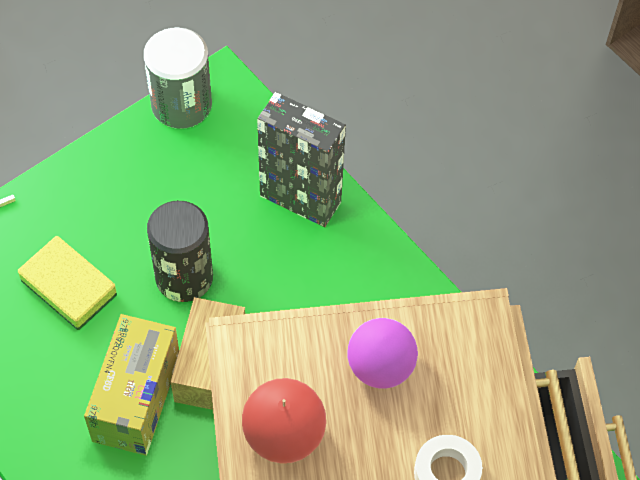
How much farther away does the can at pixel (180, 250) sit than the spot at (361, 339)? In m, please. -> 0.29
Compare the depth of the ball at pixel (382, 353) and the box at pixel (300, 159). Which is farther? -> box
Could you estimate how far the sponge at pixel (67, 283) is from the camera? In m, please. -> 1.66
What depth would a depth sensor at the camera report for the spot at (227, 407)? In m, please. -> 1.31
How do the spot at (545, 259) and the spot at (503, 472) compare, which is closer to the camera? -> spot at (503, 472)
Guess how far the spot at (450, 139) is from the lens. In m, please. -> 2.69
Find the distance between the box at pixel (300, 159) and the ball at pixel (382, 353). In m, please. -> 0.41
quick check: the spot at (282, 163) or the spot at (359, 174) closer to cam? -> spot at (282, 163)
